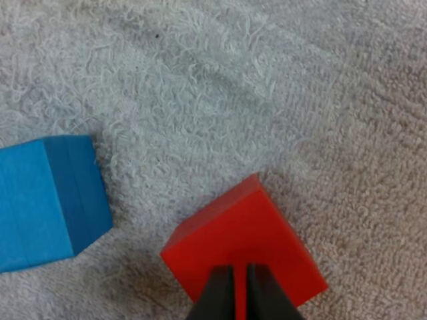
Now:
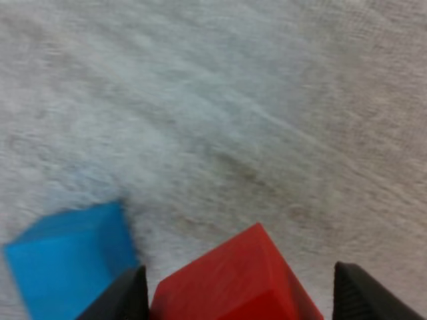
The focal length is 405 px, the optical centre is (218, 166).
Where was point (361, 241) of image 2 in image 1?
[394, 186]
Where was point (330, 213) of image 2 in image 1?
[354, 150]
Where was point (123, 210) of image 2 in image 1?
[97, 147]
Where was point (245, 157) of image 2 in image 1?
[245, 78]
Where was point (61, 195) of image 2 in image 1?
[22, 126]
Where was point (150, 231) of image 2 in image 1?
[129, 173]
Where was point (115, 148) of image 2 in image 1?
[87, 68]
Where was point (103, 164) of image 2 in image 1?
[72, 88]
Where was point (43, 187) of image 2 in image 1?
[2, 116]
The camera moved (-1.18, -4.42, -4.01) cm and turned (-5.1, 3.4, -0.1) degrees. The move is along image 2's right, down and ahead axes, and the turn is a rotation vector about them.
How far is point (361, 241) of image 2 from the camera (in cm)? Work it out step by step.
Match in image 1: (394, 186)
Lens distortion: small
Without the rotation = (394, 186) rotated by (5.1, -3.4, 0.1) degrees = (366, 150)
Shift in y = 150 - 241 = -91 px
Pixels from centre = 150 - 166 = -16 px
Depth = (focal length * move down - pixels from centre * move ahead) / shift = (405 * (-4.42) - (-16) * (-4.01)) / (-91) = (-1790.1 - 64.16) / (-91) = -1854.26 / (-91) = 20.4 cm
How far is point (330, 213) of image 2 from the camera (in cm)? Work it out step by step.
Match in image 1: (354, 150)
Lens distortion: small
Without the rotation = (354, 150) rotated by (5.1, -3.4, 0.1) degrees = (329, 114)
Shift in y = 114 - 213 = -99 px
Pixels from centre = 114 - 166 = -52 px
Depth = (focal length * move down - pixels from centre * move ahead) / shift = (405 * (-4.42) - (-52) * (-4.01)) / (-99) = (-1790.1 - 208.52) / (-99) = -1998.62 / (-99) = 20.2 cm
